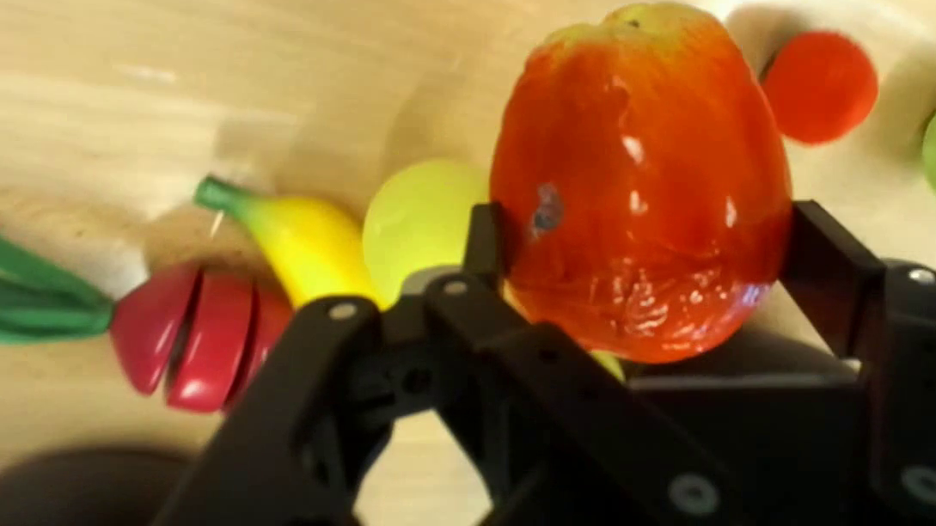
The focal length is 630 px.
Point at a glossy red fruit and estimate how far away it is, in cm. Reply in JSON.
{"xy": [640, 191], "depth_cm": 12.6}
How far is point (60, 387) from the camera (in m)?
0.253
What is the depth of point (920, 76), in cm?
27.9
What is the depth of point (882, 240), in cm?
31.9
